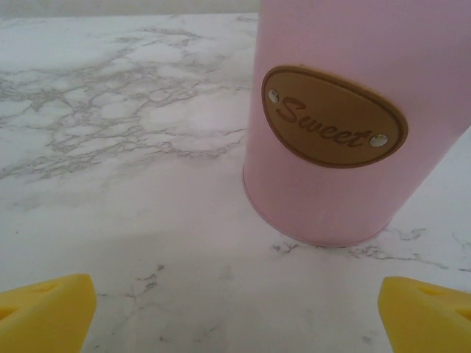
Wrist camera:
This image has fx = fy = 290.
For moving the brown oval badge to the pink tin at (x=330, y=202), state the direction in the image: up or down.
Down
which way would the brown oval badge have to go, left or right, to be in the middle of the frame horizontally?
Left
